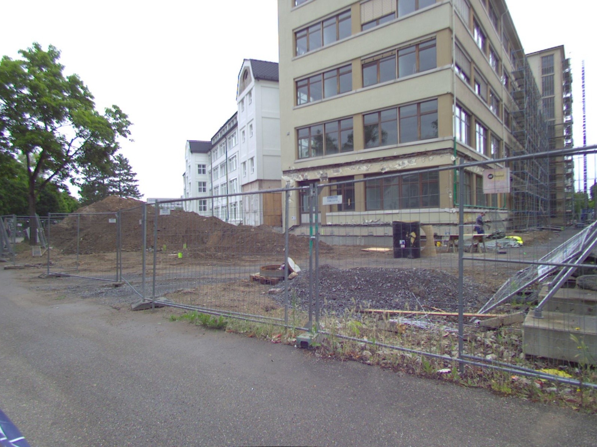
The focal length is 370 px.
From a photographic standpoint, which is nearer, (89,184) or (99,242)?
(99,242)

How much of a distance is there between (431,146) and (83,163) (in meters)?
20.2

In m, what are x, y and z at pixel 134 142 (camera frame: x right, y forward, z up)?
(-10.38, 23.10, 5.02)

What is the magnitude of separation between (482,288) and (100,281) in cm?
948

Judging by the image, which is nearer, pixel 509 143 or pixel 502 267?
pixel 502 267

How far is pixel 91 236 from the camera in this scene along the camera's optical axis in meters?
21.9

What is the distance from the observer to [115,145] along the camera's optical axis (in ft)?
67.0

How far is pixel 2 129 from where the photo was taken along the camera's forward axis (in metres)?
22.1

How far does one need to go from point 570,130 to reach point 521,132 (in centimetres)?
3076

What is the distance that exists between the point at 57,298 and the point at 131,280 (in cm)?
327

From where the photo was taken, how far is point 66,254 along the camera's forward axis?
20.7 m

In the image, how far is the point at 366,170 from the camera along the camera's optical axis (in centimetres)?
2600

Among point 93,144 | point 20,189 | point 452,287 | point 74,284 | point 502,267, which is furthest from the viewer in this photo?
point 20,189

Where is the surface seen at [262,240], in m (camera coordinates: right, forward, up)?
(-1.81, 18.44, -0.81)

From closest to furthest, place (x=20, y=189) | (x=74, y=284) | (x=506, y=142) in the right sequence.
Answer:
(x=74, y=284) → (x=506, y=142) → (x=20, y=189)

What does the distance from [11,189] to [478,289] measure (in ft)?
235

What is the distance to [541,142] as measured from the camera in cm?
5551

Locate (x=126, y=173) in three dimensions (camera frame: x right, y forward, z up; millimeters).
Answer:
(-36226, 76810, 10192)

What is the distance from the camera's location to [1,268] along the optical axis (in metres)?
14.2

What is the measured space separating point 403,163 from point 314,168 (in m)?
7.01

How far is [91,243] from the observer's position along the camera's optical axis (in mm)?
21102

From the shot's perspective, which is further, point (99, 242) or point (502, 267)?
point (99, 242)

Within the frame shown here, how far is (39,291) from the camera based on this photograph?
898 cm
